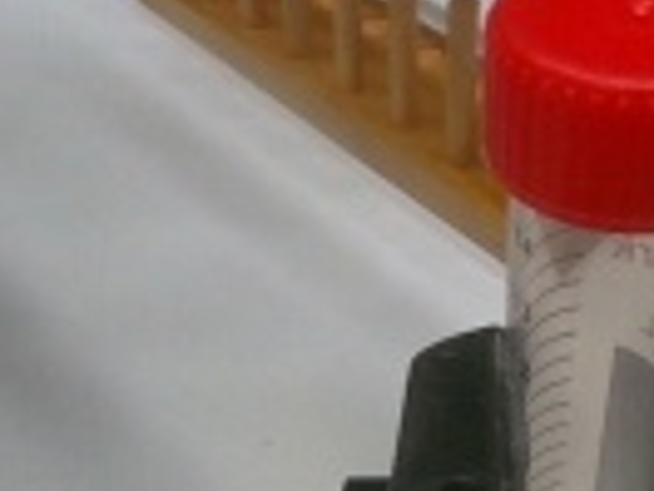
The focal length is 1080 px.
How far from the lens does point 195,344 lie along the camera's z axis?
12.38 inches

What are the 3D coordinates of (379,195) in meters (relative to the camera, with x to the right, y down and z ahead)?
(0.019, -0.016, 0.369)

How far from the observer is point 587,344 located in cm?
6.8

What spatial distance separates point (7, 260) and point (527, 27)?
30.9 centimetres

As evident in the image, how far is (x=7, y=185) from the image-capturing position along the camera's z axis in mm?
381

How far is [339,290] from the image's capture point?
33.1 cm

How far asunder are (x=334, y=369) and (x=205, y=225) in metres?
0.08

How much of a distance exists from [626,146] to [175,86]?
384 millimetres

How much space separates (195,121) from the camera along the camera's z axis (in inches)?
16.14

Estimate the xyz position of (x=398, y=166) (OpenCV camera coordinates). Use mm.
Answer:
(25, -26, 368)

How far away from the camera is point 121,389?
0.30 metres

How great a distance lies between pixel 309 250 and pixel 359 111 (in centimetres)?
6.4

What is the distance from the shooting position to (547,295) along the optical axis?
0.07 meters

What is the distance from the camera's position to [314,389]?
0.30m

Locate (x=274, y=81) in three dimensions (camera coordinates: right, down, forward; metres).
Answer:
(-0.017, -0.060, 0.415)

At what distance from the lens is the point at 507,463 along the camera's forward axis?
7.6 centimetres
